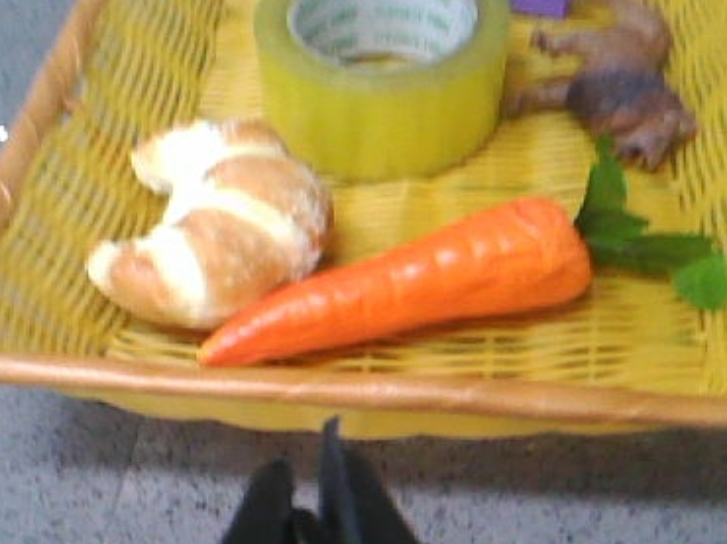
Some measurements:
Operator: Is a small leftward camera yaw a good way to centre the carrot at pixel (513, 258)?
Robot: no
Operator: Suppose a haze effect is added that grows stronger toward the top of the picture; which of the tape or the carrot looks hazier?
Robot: the tape
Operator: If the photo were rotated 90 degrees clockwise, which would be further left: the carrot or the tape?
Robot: the carrot
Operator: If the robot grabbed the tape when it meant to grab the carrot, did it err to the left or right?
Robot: left
